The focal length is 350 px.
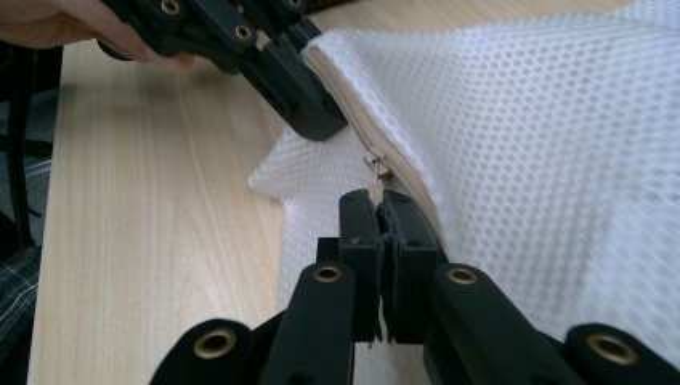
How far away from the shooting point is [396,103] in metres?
0.103

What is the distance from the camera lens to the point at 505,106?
0.444 ft

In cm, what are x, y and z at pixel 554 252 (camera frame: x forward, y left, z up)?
(10.0, -6.2, -1.7)

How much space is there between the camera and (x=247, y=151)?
0.193 metres

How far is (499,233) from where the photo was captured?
0.103 meters

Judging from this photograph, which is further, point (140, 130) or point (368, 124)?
point (140, 130)

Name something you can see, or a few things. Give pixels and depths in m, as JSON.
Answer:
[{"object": "metal slider", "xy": [377, 164], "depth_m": 0.098}]

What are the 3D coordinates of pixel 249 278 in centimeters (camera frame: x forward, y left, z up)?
(15.3, 4.0, -3.8)

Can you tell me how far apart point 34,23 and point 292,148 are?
0.131 m

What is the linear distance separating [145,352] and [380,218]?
11.7 centimetres

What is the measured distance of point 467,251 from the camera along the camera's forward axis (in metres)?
0.102

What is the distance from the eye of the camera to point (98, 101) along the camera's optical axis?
231 mm

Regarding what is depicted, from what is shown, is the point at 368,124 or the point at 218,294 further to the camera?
the point at 218,294

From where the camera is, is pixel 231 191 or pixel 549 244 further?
pixel 231 191

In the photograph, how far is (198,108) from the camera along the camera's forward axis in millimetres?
217

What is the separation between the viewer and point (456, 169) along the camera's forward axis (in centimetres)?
13.0

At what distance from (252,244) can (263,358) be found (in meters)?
0.106

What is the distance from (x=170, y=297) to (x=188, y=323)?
0.015 meters
